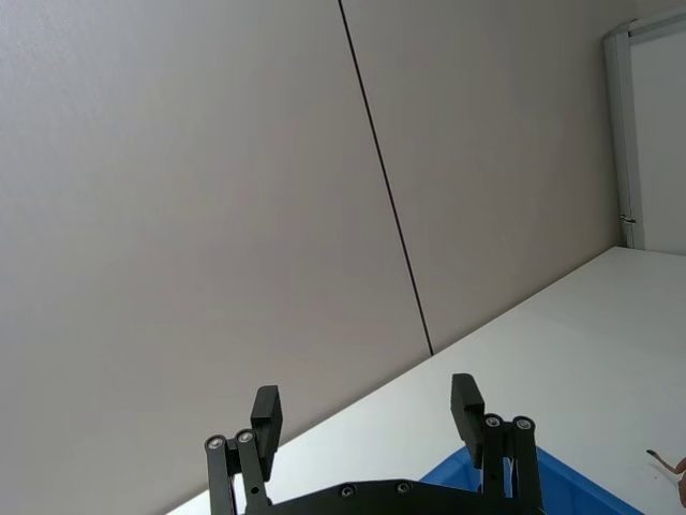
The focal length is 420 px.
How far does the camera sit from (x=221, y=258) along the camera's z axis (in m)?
0.459

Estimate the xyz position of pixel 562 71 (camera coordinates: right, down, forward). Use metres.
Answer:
(0.322, -0.266, 0.620)

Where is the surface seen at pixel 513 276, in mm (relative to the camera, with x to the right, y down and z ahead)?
(263, 39, 655)

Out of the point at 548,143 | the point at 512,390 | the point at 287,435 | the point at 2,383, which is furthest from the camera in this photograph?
the point at 548,143

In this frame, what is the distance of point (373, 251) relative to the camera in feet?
1.776

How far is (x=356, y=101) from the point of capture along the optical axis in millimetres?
499

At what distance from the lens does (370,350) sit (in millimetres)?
561

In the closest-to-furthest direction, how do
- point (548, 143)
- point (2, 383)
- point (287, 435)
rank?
1. point (2, 383)
2. point (287, 435)
3. point (548, 143)

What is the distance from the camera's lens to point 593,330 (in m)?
0.548

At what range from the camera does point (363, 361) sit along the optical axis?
56.0 cm

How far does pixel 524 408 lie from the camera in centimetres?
45.7

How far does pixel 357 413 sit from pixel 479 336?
0.211 metres

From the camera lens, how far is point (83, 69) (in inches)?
15.01

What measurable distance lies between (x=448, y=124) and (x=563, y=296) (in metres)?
0.319

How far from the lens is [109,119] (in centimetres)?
39.6

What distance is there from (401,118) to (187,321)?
34.8cm

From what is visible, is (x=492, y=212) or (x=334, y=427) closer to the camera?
(x=334, y=427)

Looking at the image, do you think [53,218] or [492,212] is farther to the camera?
[492,212]

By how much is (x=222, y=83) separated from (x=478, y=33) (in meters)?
0.342

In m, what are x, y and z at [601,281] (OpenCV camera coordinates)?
(0.399, 0.047, 0.651)

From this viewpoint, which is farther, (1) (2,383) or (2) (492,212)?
(2) (492,212)

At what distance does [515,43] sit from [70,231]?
23.22 inches

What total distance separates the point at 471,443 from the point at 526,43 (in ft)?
1.964
